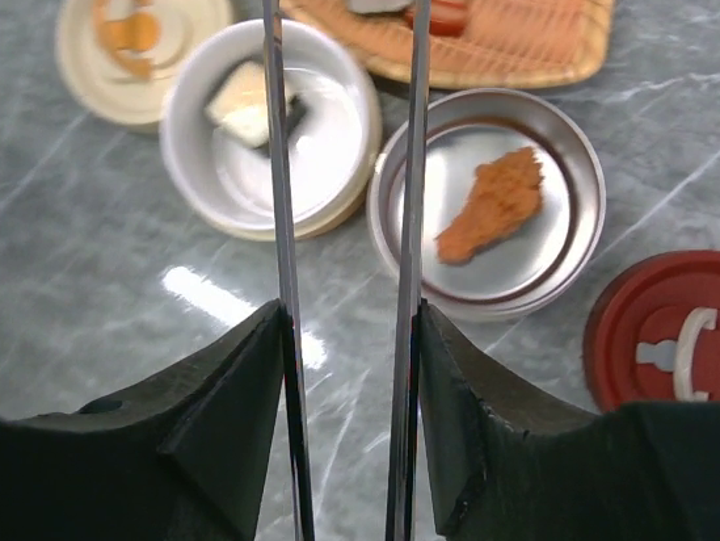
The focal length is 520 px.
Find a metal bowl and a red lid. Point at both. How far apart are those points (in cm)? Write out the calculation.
Metal bowl: pixel (476, 125), depth ≈ 29.2 cm
Red lid: pixel (644, 306), depth ≈ 27.5 cm
Offset across the image ≈ 13.3 cm
Depth offset = 29.2 - 27.5 = 1.7 cm
Distance = √(offset across the image² + depth offset²) = √(13.3² + 1.7²) = 13.4 cm
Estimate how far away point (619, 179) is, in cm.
29.1
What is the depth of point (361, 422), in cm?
30.7
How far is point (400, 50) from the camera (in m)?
0.293
